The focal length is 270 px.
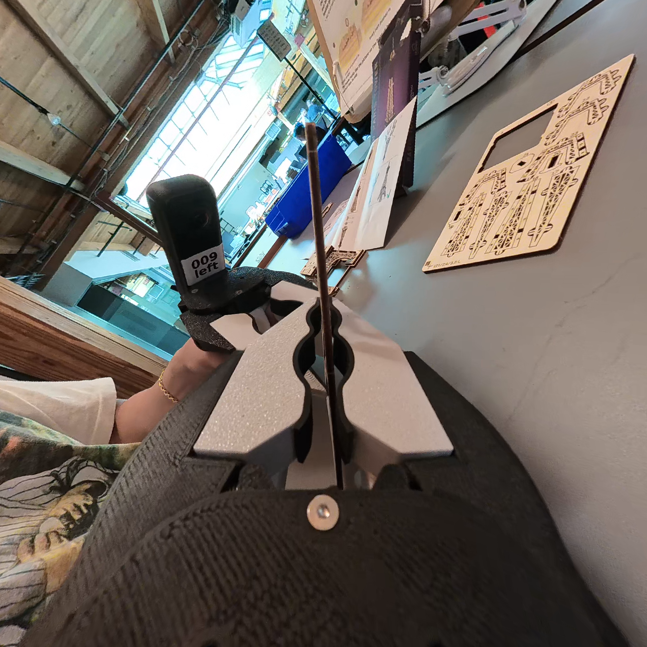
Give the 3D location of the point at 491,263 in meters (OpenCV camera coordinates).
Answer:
(0.106, -0.038, 0.171)

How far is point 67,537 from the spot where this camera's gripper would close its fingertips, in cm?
29.4

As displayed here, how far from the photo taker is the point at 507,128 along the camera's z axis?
0.803 feet

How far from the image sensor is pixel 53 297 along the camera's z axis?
4600 mm

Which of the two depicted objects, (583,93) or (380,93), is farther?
(380,93)

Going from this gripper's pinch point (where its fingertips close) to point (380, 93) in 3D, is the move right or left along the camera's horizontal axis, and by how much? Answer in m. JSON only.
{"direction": "right", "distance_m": 0.077}

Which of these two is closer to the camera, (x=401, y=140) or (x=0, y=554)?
(x=0, y=554)

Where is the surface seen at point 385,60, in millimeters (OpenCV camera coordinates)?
(79, -337, 348)

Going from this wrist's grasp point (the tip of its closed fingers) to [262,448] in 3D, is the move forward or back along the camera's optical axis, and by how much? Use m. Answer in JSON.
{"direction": "back", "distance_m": 0.088}

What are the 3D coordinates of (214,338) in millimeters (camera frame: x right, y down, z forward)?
(-74, 10, 185)

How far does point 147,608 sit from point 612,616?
11.0cm

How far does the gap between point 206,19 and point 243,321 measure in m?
6.660

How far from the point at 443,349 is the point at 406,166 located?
0.888 ft

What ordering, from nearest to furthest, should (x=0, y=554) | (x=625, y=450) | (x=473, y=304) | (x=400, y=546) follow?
(x=400, y=546) < (x=625, y=450) < (x=473, y=304) < (x=0, y=554)

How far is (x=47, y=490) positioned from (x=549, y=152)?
47.7cm

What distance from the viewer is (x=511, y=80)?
30.4 centimetres

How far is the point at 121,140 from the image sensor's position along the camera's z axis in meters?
4.338

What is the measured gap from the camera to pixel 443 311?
0.589ft

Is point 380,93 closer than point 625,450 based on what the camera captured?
No

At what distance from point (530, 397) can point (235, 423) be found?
0.117 meters

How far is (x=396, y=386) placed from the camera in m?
0.081

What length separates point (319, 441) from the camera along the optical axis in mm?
200

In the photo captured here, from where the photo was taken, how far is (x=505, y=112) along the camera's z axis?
27.1 cm

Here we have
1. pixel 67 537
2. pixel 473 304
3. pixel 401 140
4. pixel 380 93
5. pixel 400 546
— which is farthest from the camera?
pixel 380 93

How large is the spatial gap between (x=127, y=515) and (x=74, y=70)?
4.999 metres

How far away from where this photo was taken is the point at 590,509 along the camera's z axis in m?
0.083

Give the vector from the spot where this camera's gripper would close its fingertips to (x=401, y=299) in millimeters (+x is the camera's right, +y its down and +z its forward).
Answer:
(65, -5, 71)
